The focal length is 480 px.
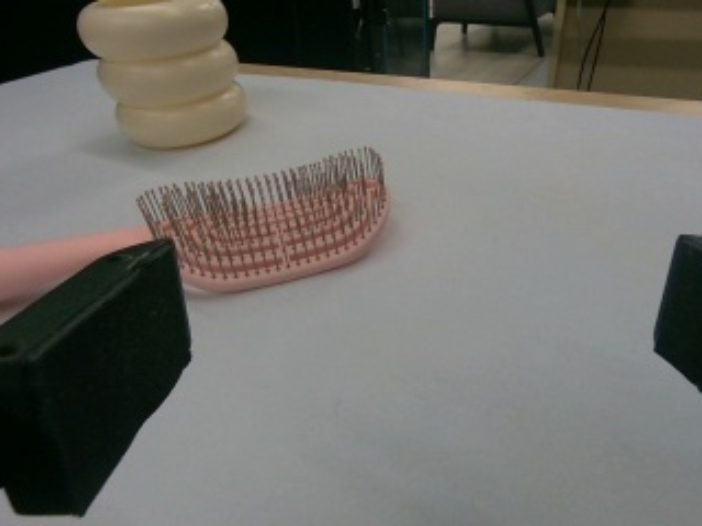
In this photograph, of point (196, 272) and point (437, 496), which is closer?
point (437, 496)

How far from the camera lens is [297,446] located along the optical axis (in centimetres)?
15.8

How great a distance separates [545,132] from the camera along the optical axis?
0.34 metres

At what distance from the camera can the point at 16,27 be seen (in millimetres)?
1178

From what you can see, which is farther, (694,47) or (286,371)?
(694,47)

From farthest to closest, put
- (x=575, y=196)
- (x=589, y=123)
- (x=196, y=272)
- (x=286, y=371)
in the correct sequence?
(x=589, y=123) > (x=575, y=196) > (x=196, y=272) > (x=286, y=371)

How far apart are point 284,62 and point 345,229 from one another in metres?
1.42

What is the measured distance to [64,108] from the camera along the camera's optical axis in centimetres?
50.0

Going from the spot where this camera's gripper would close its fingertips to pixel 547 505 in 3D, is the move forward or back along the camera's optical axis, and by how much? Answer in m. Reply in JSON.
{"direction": "forward", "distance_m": 0.019}

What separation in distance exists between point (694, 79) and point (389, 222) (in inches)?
54.34

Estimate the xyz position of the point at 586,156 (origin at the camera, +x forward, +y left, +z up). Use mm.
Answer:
(301, -155, 70)

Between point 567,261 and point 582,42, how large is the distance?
1.40m

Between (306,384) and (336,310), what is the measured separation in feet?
0.14

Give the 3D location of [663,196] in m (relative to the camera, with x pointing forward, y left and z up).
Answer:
(0.252, -0.174, 0.037)

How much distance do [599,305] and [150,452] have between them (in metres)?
0.18

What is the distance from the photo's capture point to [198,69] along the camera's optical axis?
0.35m

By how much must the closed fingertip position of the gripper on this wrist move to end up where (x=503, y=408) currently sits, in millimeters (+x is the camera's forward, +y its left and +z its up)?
(47, -34, -43)

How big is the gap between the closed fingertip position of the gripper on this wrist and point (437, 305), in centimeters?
9.6

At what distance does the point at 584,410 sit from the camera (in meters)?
0.15

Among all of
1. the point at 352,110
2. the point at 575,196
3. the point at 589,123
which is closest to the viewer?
the point at 575,196

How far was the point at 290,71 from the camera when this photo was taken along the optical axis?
0.59 metres

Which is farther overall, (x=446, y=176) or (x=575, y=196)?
(x=446, y=176)

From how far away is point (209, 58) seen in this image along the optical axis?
35.9 centimetres

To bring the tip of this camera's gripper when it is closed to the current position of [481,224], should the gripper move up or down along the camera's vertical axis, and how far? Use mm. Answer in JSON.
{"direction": "up", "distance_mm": 27}

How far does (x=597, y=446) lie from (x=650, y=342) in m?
0.05

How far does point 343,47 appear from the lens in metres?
1.64

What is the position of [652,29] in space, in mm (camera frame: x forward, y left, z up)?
(1204, -805, 624)
